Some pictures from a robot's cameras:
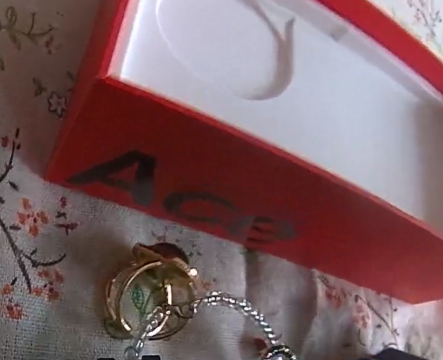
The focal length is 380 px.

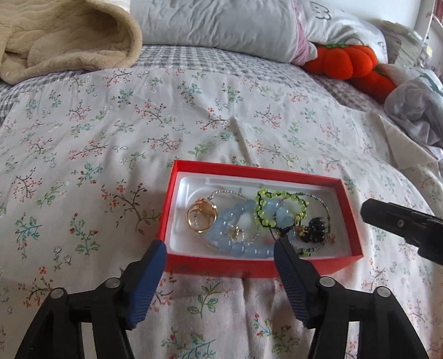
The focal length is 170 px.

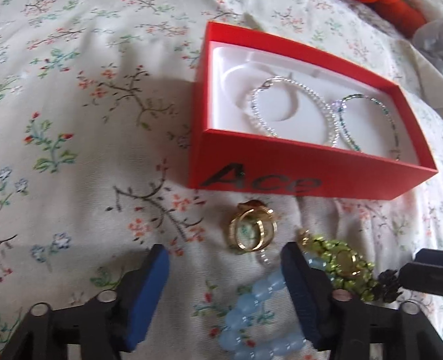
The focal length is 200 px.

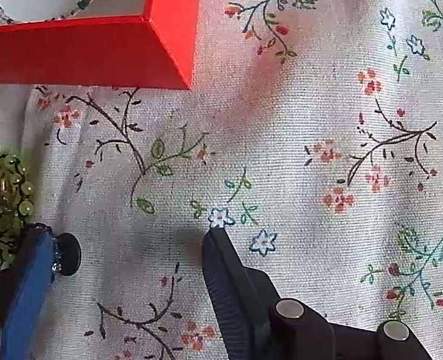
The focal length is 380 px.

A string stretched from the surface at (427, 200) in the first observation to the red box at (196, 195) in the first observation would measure 4.1in.
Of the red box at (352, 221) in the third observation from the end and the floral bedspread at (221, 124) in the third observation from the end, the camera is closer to the red box.
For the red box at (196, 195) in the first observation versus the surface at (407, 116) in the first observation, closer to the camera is the red box at (196, 195) in the first observation.
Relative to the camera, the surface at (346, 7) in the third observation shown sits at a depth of 15.2in.
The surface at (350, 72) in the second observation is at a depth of 22.6in.
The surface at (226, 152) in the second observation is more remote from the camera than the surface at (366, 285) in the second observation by 4.2in.
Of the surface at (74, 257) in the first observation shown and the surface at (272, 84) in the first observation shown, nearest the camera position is the surface at (74, 257) in the first observation shown.
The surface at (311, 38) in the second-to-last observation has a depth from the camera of 12.5in.
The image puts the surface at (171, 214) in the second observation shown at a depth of 6.7in.
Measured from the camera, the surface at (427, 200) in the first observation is 6.9in away.
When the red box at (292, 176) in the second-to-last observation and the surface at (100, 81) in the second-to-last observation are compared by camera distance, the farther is the surface at (100, 81) in the second-to-last observation.
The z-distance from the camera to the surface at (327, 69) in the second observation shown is 24.2in.
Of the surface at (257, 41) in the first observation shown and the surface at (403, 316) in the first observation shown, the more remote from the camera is the surface at (403, 316) in the first observation shown.
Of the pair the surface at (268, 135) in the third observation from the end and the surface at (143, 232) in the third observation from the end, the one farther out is the surface at (268, 135) in the third observation from the end.
